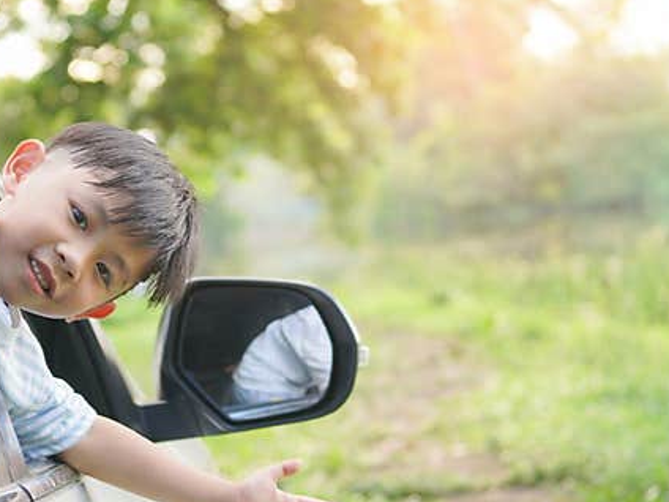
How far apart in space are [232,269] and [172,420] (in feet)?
115

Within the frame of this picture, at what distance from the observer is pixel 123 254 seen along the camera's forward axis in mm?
2124

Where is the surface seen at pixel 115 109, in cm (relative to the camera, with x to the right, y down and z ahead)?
(-355, -230, 2546)

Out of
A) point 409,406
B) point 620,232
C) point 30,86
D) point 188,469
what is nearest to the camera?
point 188,469

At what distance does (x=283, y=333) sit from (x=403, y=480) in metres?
8.07

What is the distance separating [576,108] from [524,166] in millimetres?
2930

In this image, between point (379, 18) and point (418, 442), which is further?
point (379, 18)

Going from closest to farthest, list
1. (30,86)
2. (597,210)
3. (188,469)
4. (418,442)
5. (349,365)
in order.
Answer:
1. (188,469)
2. (349,365)
3. (418,442)
4. (30,86)
5. (597,210)

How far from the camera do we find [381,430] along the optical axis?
44.6 ft

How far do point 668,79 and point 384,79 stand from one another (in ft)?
118

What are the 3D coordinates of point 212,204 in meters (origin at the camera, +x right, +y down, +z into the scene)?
(-3.44, -1.31, 44.25)

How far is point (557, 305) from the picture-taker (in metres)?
22.2

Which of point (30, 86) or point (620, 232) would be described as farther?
point (620, 232)

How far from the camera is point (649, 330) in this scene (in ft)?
59.4

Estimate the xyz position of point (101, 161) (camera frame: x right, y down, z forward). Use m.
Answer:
(-0.31, -0.12, 2.12)

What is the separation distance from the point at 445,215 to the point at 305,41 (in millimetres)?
33719

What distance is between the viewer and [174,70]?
25.6 meters

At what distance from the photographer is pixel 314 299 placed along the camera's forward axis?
2.61 m

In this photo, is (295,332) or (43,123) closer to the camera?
(295,332)

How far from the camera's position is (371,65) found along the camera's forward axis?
25.5 m

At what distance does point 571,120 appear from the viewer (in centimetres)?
5924

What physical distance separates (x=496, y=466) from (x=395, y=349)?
1015 centimetres

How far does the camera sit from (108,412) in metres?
2.58
